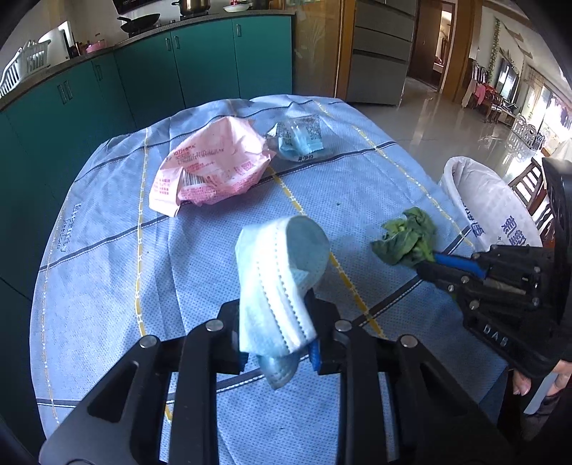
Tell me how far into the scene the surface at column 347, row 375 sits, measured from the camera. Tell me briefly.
0.053 metres, roughly.
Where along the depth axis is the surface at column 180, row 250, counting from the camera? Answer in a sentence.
It's 0.175 metres away.
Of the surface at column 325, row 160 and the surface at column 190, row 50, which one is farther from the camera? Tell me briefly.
The surface at column 190, row 50, by depth.
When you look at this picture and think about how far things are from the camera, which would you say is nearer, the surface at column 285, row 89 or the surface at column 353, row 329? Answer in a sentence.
The surface at column 353, row 329 is closer.
